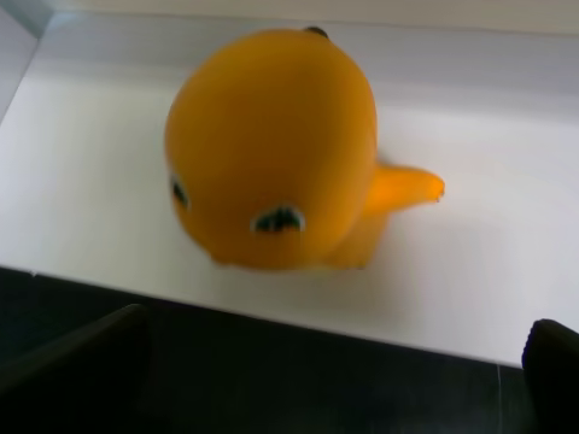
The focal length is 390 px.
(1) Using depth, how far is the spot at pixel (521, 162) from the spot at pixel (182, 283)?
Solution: around 0.201 m
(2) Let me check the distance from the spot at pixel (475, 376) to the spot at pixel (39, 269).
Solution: around 0.256 m
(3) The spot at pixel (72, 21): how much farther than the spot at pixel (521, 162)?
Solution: around 0.106 m
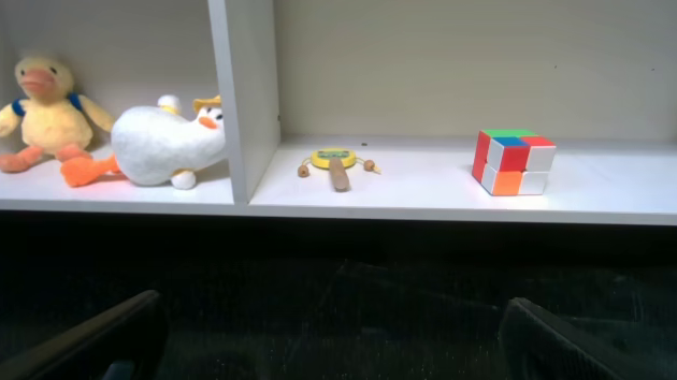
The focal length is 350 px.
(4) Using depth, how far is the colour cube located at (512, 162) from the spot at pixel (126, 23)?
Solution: around 0.447 m
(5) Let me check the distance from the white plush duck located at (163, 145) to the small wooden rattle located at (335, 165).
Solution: around 0.167 m
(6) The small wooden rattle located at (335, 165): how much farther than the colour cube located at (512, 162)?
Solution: around 0.062 m
